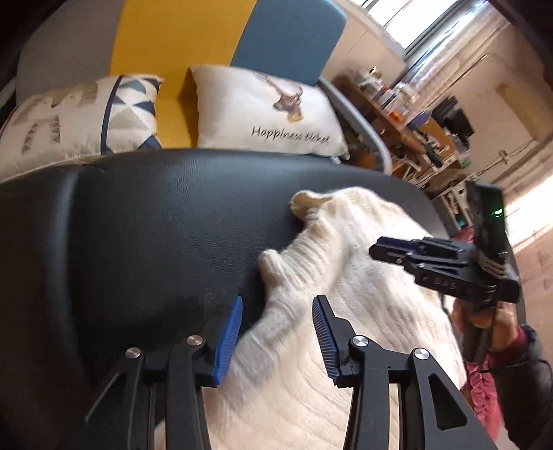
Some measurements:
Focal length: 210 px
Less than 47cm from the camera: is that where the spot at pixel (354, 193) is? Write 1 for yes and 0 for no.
1

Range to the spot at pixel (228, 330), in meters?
0.086m.

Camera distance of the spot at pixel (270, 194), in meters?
0.219m.

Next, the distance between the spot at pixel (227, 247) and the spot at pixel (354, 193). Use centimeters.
18.6cm.

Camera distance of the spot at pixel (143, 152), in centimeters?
17.1cm.

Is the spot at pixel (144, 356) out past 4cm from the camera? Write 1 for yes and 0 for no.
1

